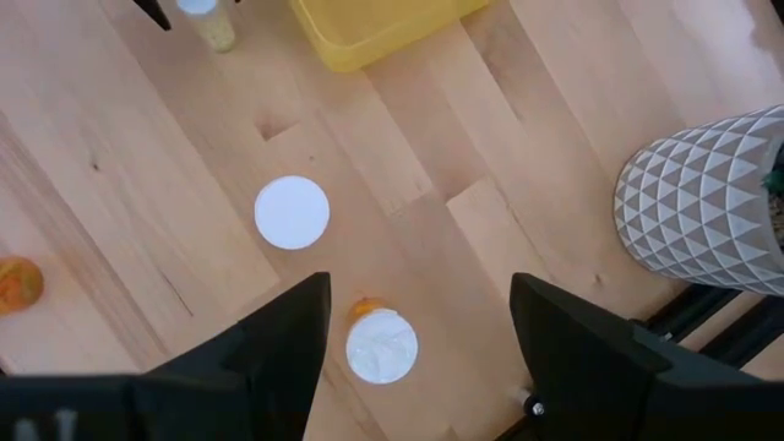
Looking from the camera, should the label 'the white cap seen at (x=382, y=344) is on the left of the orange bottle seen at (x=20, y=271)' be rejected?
Yes
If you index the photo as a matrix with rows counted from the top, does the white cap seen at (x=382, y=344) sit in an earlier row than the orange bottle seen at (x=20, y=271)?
No
